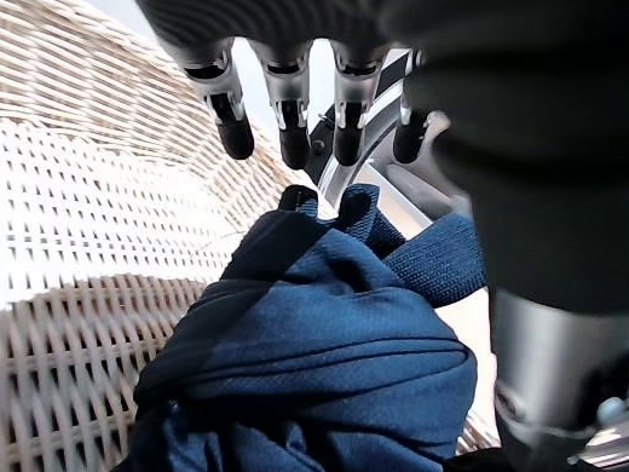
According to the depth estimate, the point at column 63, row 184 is 8 in from the camera.
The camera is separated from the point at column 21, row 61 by 8 in.
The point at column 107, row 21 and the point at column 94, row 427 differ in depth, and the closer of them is the point at column 94, row 427.
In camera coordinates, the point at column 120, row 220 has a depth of 8 in.
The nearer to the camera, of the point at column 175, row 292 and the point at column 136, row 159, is the point at column 175, row 292.
